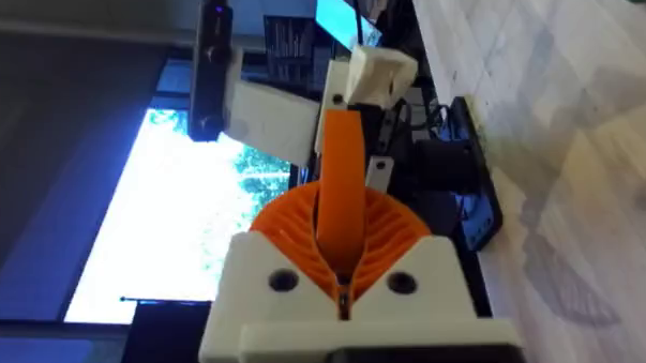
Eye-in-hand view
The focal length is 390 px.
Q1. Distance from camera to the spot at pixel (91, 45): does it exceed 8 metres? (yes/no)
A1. No

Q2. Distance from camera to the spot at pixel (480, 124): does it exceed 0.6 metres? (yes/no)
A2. No

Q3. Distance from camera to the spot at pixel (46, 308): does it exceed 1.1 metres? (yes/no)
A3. Yes

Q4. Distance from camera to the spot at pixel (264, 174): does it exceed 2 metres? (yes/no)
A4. Yes

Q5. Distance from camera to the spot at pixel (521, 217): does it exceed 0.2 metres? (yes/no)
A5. Yes

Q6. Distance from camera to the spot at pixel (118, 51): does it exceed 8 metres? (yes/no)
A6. No

